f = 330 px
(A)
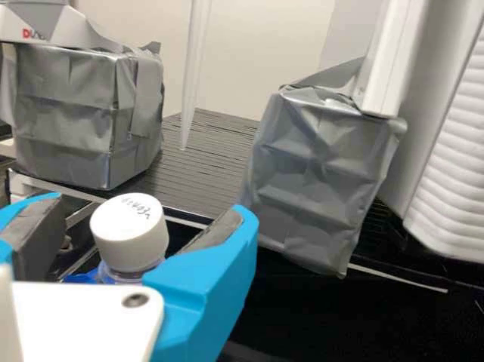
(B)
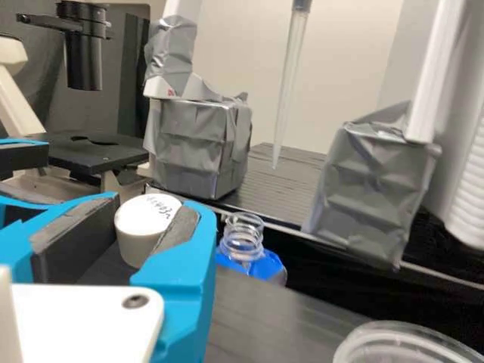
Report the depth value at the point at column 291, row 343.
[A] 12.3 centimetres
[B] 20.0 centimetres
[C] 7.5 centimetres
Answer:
[B] 20.0 centimetres
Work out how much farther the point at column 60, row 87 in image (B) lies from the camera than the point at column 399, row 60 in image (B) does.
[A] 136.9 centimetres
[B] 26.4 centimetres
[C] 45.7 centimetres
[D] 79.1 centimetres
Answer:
[D] 79.1 centimetres
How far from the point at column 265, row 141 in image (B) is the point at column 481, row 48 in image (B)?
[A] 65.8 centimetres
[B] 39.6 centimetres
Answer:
[A] 65.8 centimetres
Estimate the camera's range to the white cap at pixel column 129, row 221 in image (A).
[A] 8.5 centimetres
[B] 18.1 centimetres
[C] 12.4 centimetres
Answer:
[B] 18.1 centimetres
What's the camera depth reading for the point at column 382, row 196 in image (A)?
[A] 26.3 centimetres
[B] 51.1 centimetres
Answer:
[A] 26.3 centimetres
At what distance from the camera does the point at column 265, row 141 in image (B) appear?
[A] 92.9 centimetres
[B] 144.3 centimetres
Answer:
[A] 92.9 centimetres
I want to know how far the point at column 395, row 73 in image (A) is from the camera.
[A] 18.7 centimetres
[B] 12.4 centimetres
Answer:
[A] 18.7 centimetres
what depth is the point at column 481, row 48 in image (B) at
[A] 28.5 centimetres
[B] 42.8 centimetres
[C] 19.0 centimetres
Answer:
[A] 28.5 centimetres
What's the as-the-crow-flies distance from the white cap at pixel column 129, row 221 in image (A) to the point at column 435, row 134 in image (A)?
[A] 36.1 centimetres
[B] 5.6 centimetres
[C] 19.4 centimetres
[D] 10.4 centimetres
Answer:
[C] 19.4 centimetres
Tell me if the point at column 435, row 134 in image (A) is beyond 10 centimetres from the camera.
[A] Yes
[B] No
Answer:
[A] Yes
